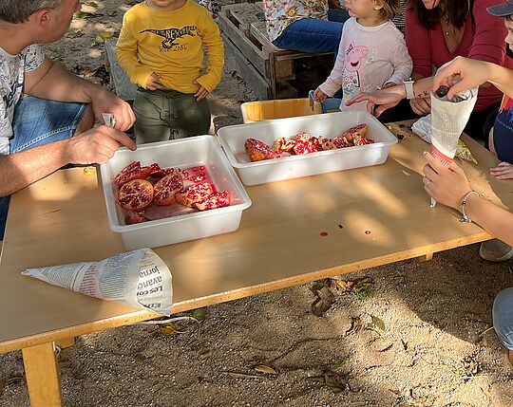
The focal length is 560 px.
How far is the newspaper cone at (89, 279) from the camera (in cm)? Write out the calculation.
Edge pixels: (21, 272), (170, 311)
Real size ~ 39.3 cm
Size in the image = sqrt((170 - 21)**2 + (311 - 272)**2) = 154 px
Distance = focal length * real size / size in the image = 560 * 39.3 / 154 = 142.9 cm
